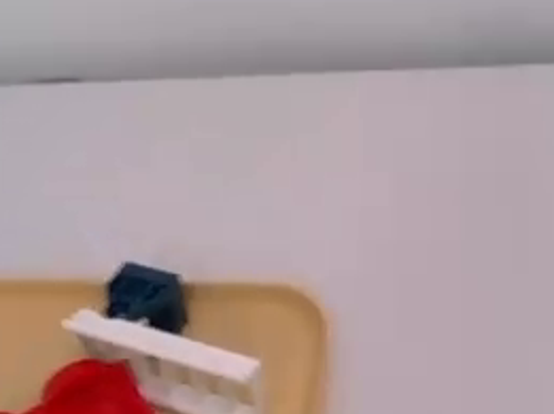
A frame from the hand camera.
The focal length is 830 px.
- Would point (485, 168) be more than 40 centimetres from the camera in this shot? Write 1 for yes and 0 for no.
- 1
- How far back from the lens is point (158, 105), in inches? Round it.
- Approximately 22 inches.
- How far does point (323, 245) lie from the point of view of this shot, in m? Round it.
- Approximately 0.45 metres.
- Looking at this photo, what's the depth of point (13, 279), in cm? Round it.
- Approximately 46 centimetres.
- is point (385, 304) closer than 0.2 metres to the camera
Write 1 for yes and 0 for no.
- 0
